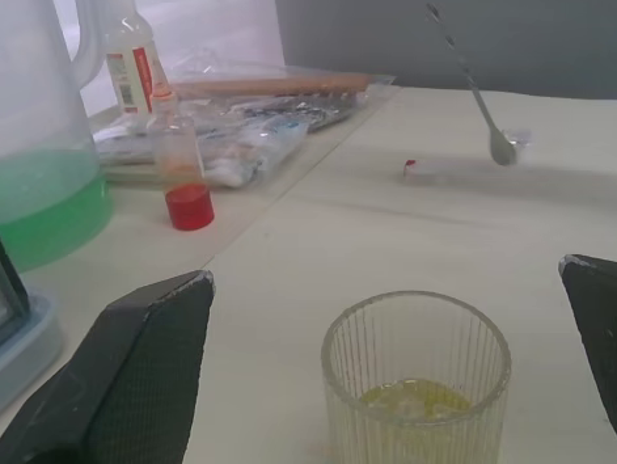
| closest between the spot at (375, 325) and the spot at (79, 260) | The spot at (375, 325). |
| foreground pick, the spot at (147, 353) vs the spot at (383, 214) | The spot at (147, 353). |
| the spot at (367, 77) camera depth | 0.656m. |
| distant one of the spot at (130, 295), the spot at (189, 160) | The spot at (189, 160). |
| the spot at (189, 160) distance from the spot at (375, 325) | 0.272m. |
